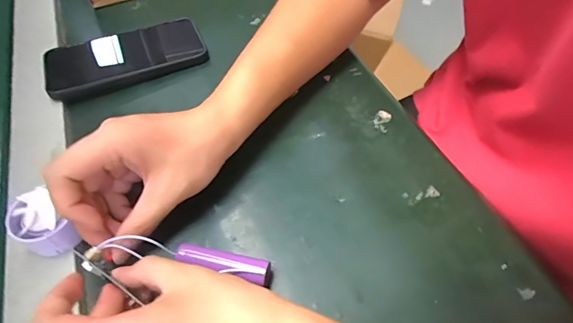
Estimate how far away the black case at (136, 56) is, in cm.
40.1
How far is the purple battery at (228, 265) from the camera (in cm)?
26.3
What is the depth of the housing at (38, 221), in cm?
26.9
